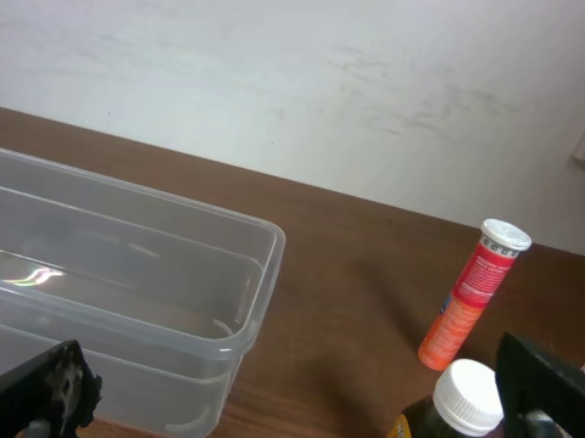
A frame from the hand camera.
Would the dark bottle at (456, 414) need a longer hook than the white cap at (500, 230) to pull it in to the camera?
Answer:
No.
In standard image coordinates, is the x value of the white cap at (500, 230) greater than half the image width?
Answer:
Yes.
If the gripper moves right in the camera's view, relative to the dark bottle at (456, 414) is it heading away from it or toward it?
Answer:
Toward it.
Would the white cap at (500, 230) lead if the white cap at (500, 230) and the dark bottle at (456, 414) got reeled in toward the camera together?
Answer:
No.
